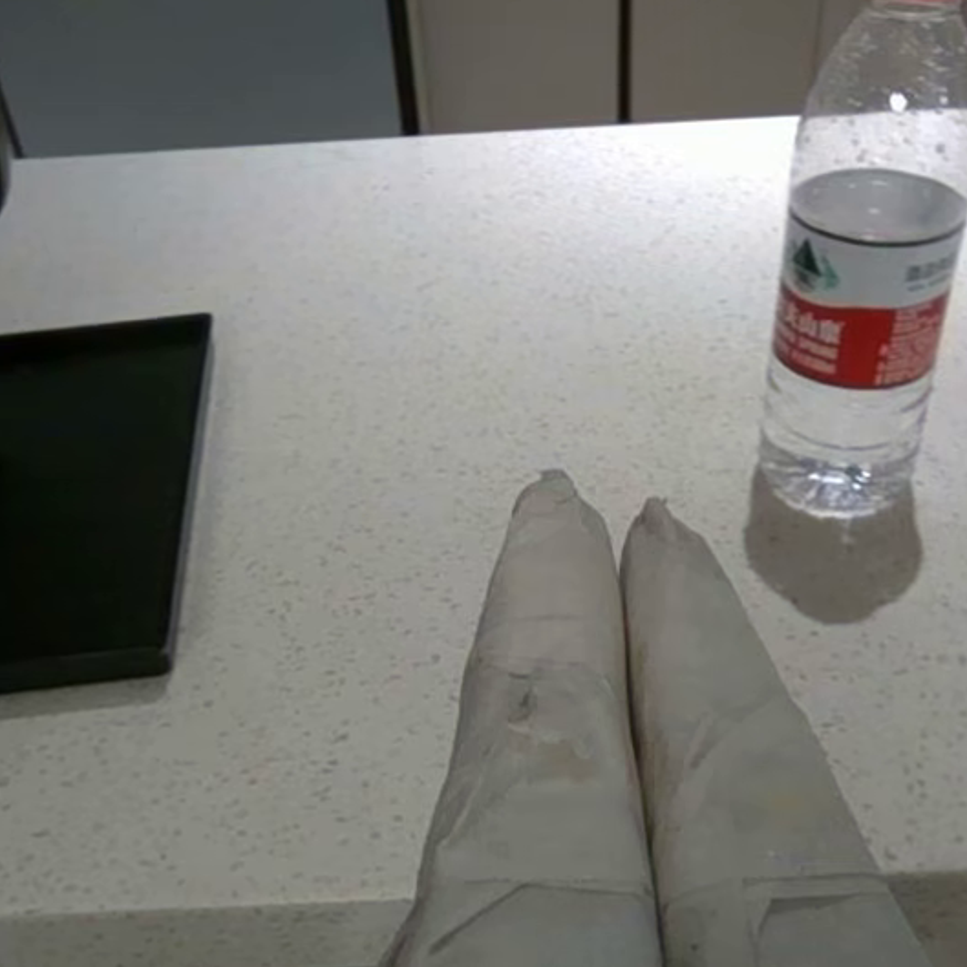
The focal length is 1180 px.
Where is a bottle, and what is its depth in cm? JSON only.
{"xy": [867, 282], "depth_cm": 39.7}
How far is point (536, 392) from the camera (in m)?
0.538
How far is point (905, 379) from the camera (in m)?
0.420
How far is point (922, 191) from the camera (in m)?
0.378
